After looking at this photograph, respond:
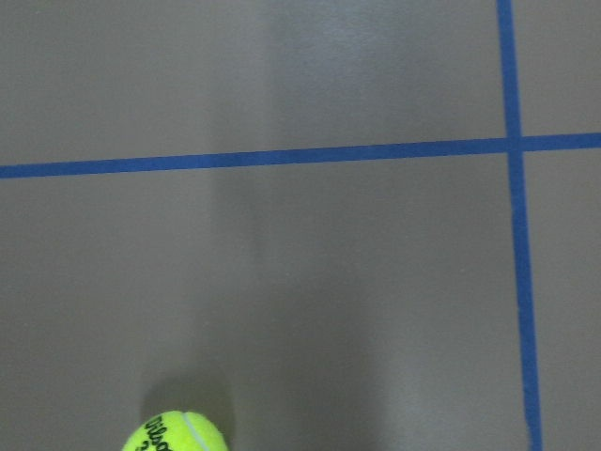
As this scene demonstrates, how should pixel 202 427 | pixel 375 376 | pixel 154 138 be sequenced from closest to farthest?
pixel 202 427 < pixel 375 376 < pixel 154 138

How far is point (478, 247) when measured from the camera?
0.293 metres

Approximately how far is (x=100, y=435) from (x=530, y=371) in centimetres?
30.8

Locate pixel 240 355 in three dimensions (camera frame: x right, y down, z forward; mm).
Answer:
(-43, 94, 309)

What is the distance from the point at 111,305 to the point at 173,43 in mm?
200

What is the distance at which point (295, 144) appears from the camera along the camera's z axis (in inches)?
12.18

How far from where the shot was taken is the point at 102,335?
321 millimetres

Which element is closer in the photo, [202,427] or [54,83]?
[202,427]

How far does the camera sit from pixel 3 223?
1.093 feet

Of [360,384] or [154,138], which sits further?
[154,138]

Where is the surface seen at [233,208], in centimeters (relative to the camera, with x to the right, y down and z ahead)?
(-4.9, -1.1, 31.3)

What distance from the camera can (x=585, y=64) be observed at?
11.35 inches

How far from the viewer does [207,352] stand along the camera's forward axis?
312 mm

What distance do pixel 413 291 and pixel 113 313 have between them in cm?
21.9

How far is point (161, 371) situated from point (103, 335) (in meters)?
0.052

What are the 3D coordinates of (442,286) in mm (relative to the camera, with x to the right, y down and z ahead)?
(97, 42, 295)

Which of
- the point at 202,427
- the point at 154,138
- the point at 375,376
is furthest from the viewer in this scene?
the point at 154,138

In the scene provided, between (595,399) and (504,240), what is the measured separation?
11.9 cm

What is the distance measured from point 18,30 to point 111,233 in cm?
17.8

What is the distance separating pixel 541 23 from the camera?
0.292 metres

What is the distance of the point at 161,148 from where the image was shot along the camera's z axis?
321 millimetres

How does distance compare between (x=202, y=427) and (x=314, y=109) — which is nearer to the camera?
(x=202, y=427)

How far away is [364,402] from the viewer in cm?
29.9
